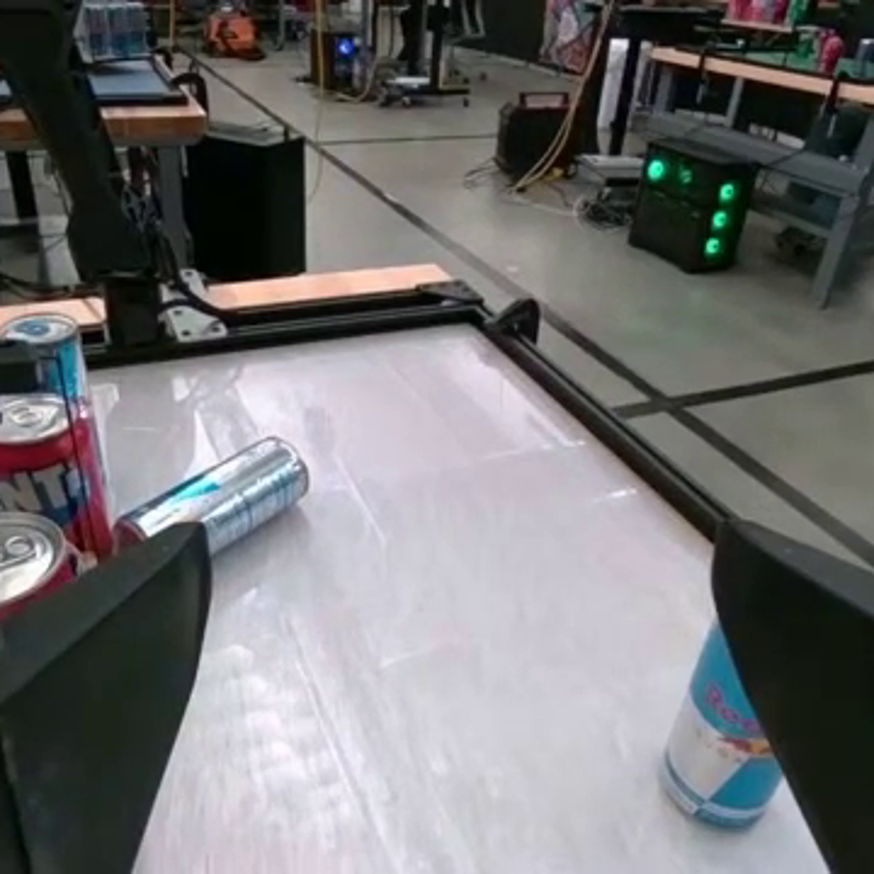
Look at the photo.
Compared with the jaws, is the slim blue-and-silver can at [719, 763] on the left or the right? The slim blue-and-silver can at [719, 763]? right.
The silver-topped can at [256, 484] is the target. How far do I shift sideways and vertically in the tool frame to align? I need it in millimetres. Move 103mm left and 166mm down.
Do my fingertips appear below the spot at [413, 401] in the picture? Yes.
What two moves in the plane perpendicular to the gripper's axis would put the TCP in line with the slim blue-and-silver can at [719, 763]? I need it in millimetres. Shift 143mm right and 216mm down.
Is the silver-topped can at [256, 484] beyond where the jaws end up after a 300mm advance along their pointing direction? yes
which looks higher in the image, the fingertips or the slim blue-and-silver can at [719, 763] The fingertips are higher in the image.
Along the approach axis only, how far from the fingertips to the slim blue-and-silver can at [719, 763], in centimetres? 19.3cm along the approach axis.
